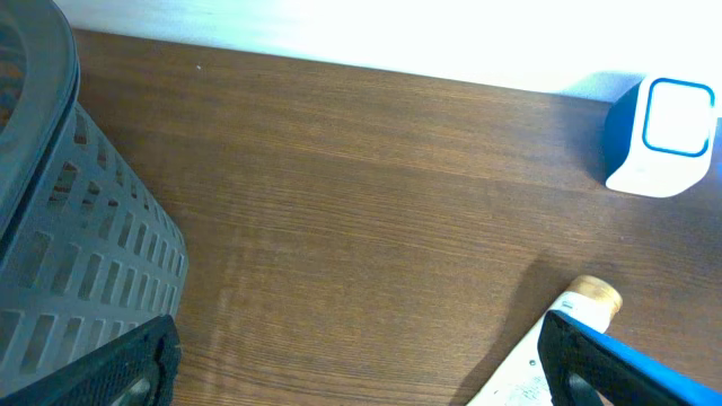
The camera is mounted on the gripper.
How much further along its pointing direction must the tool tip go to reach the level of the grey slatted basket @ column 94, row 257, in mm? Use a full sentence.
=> Moving straight along its axis, the tool tip reaches the level of the grey slatted basket @ column 94, row 257 after 114 millimeters.
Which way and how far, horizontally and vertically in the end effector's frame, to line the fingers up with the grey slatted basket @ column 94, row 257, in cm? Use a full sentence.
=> Aligning the claw with the grey slatted basket @ column 94, row 257 in gripper coordinates takes 16.3 centimeters to the left and 5.5 centimeters down.
